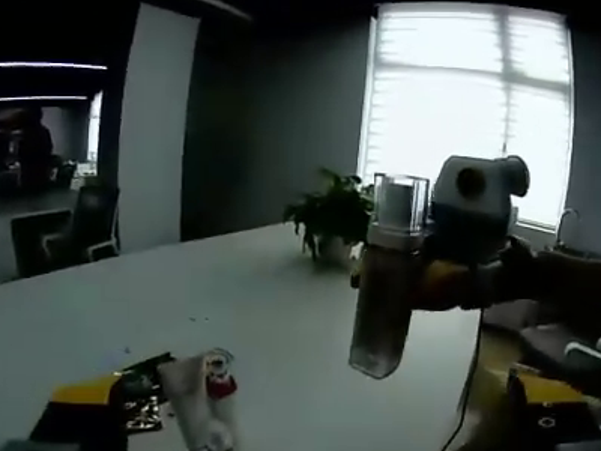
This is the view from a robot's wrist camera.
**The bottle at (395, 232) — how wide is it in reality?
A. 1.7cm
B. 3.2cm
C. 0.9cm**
B.

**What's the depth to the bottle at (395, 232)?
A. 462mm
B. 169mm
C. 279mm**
B.

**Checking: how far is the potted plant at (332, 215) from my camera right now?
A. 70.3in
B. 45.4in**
B.

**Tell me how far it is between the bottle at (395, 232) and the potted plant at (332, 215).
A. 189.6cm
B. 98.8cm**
B.

